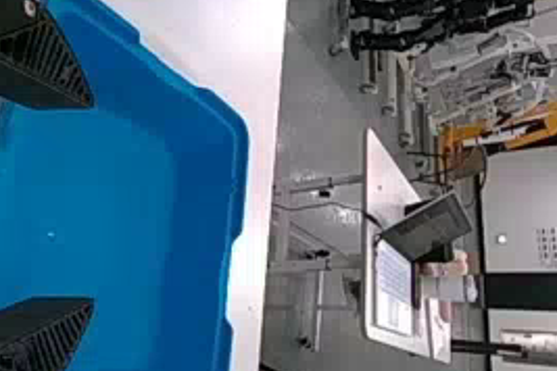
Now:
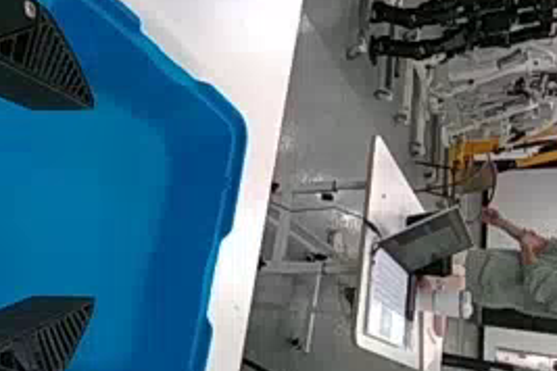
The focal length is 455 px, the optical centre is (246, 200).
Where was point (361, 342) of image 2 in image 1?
[371, 334]
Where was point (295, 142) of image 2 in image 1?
[285, 142]
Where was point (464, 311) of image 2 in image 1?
[468, 295]
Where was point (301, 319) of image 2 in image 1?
[308, 318]
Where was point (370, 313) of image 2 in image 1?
[377, 304]
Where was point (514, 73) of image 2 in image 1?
[494, 57]
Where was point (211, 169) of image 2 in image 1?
[216, 173]
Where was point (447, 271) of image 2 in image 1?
[449, 257]
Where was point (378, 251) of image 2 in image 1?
[380, 242]
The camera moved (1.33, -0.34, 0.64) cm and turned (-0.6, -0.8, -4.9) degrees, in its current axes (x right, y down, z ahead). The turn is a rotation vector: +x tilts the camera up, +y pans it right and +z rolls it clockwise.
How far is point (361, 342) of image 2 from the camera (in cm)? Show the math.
Match in image 1: (371, 334)
Lens distortion: small
Without the rotation = (371, 334) rotated by (0.6, 0.8, 4.9) degrees = (366, 340)
Parallax in x = 366 - 361 = 5 px, too small to triangulate
Depth by eye ≈ 113.9 cm
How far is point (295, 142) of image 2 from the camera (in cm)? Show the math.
Match in image 1: (285, 142)
Lens distortion: small
Without the rotation = (285, 142) rotated by (0.6, 0.8, 4.9) degrees = (296, 141)
Parallax in x = 296 - 295 = 1 px, too small to triangulate
Depth by eye ≈ 239.4 cm
